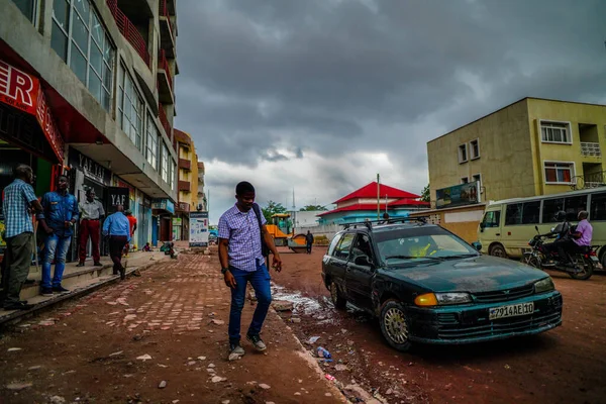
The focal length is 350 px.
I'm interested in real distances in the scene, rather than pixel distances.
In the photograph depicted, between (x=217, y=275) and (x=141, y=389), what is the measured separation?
8.85 meters

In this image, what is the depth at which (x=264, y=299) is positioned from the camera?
365cm

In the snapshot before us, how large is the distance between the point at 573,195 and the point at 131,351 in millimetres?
13560

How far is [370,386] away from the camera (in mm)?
3207

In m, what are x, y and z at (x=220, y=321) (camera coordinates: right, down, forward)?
(-1.16, 1.69, 4.98)

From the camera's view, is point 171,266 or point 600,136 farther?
point 600,136

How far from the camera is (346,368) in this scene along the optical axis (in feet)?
12.1

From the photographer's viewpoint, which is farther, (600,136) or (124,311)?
(600,136)

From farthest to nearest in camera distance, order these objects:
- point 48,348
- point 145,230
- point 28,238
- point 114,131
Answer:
1. point 145,230
2. point 114,131
3. point 28,238
4. point 48,348

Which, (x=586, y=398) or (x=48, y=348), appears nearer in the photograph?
(x=586, y=398)

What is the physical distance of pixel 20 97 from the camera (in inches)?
209

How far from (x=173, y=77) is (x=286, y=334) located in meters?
27.2

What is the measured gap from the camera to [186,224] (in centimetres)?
5922

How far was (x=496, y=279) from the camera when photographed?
148 inches

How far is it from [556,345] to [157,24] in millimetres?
19659

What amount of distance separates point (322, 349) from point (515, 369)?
1949mm

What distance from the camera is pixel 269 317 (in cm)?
541

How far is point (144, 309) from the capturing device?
573cm

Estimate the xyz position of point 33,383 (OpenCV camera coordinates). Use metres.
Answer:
(-2.11, 1.42, 2.76)

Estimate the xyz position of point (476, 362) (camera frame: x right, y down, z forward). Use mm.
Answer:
(1755, 1622, 3578)

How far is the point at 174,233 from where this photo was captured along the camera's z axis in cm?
5419

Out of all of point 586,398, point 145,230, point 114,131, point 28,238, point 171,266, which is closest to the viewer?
point 586,398

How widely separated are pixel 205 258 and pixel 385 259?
17.3 metres
